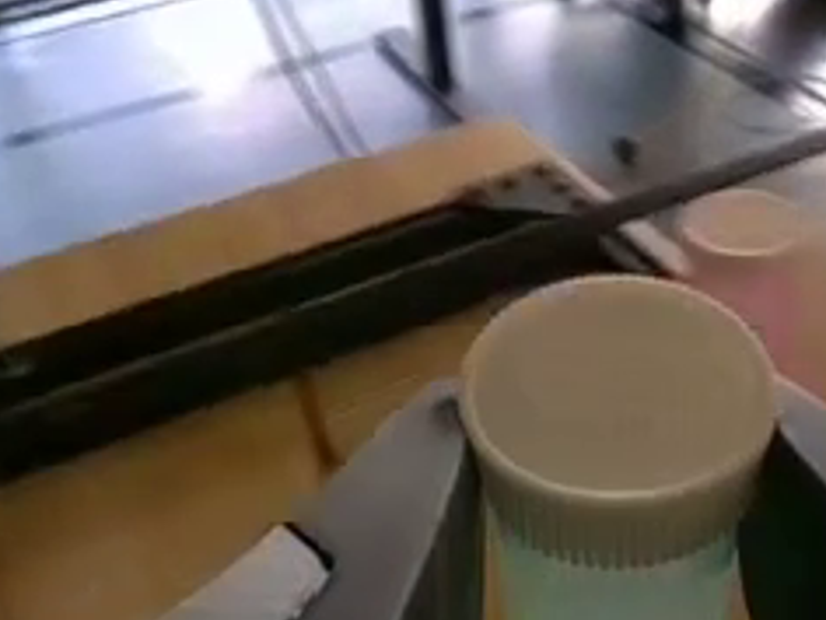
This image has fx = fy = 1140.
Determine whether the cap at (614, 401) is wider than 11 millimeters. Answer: yes
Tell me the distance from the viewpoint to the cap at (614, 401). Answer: 93 millimeters
